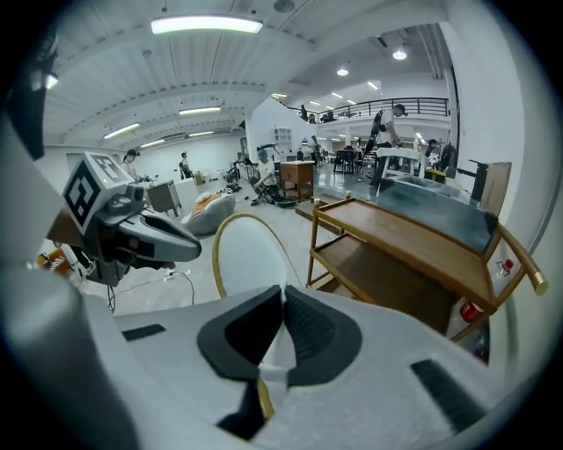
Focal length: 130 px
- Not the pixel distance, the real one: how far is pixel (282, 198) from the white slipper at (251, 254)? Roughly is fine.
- about 249 cm
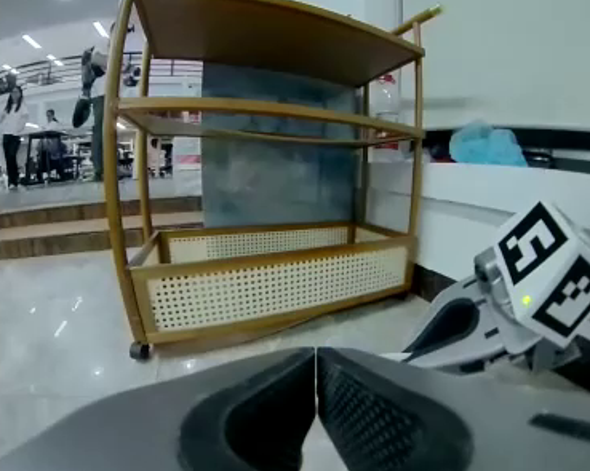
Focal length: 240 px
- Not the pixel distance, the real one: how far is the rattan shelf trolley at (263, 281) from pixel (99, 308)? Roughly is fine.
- about 51 cm
